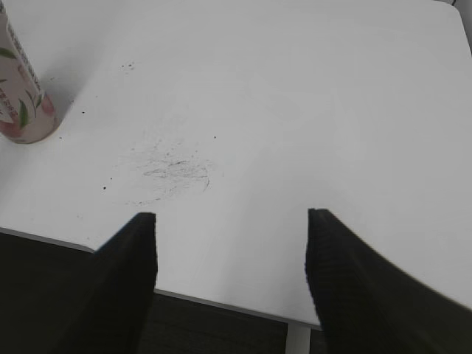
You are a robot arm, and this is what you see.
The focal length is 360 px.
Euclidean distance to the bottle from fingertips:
36 centimetres
